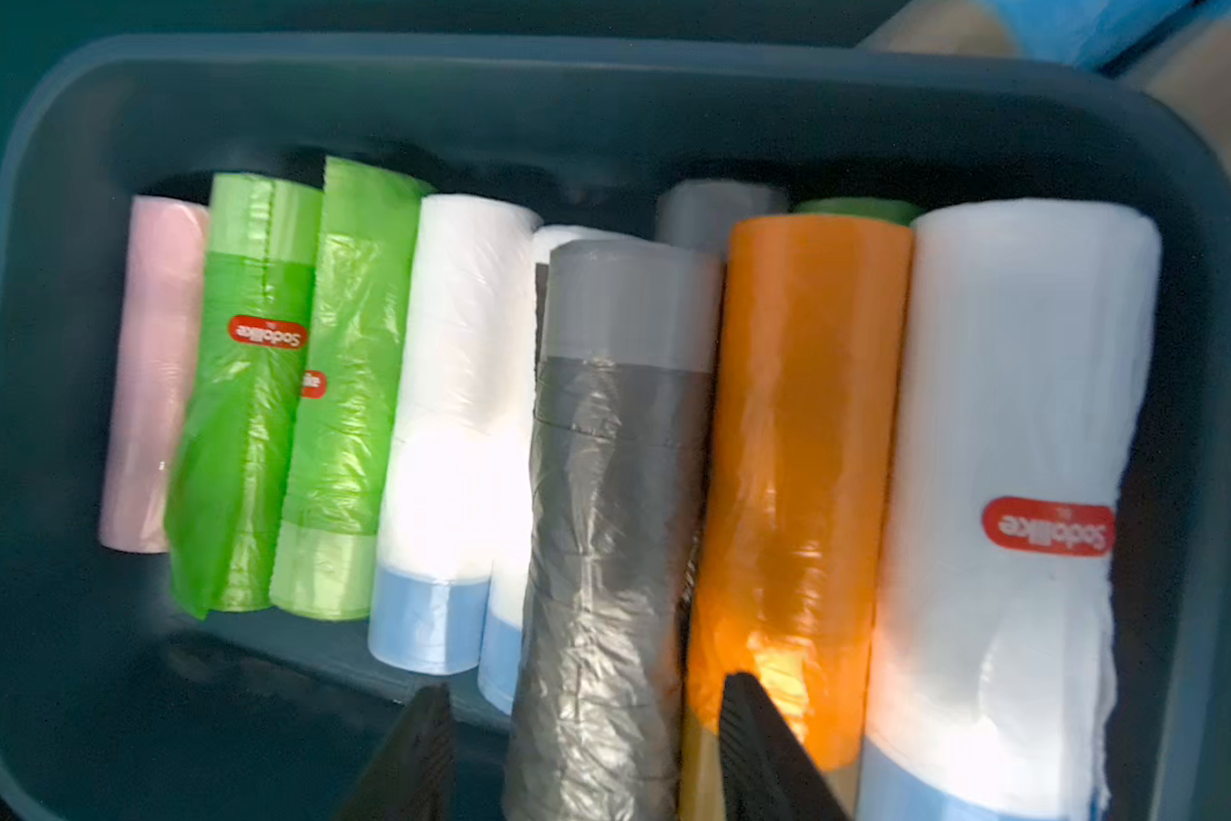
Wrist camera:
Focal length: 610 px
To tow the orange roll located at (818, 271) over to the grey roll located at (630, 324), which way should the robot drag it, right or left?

Left

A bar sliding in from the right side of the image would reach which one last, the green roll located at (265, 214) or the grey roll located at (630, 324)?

The green roll

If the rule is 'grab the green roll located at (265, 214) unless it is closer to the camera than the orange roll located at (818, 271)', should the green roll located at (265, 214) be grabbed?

Yes

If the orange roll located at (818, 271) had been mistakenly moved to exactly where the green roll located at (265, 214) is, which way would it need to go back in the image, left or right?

Right

